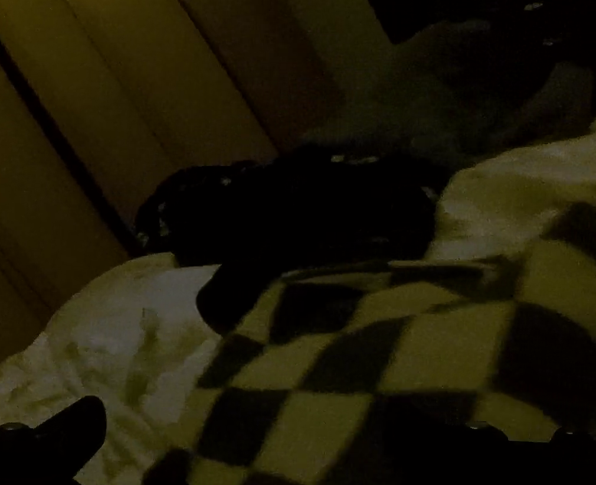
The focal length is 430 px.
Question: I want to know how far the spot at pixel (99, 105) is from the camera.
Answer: About 1.383 meters.

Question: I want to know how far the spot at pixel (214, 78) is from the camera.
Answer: About 1.674 meters.

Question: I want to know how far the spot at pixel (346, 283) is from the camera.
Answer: About 0.288 meters.

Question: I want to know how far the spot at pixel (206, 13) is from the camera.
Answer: About 1.679 meters.

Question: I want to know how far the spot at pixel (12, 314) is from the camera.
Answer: About 1.170 meters.

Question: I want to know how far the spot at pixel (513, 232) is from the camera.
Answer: About 0.336 meters.

